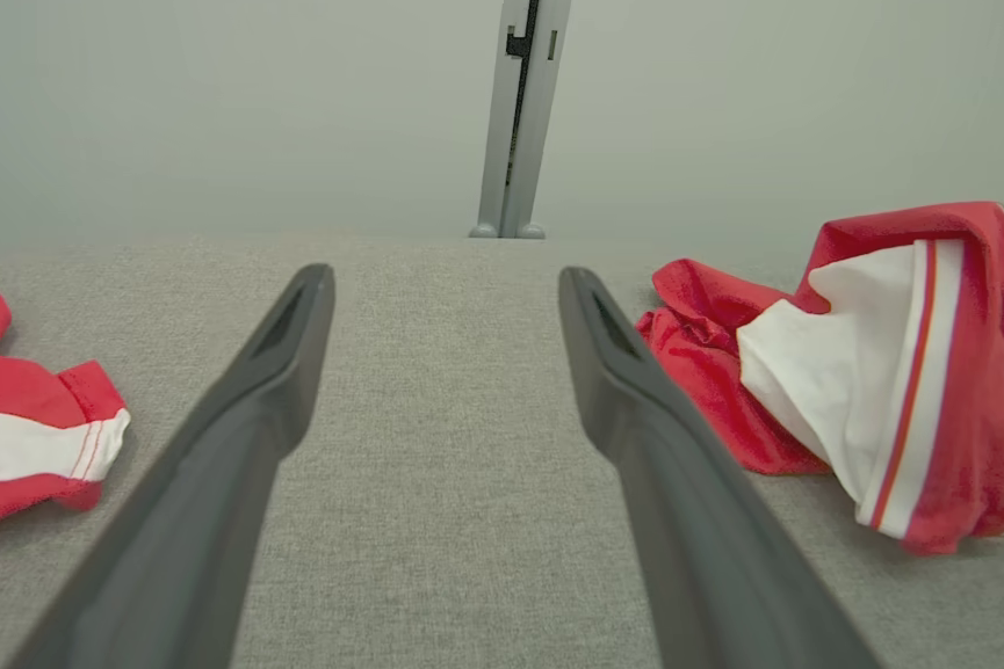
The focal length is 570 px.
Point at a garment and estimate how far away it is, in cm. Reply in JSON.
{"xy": [890, 378], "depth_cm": 22.9}
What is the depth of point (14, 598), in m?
0.194
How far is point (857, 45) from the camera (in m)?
0.712
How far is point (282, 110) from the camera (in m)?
0.697
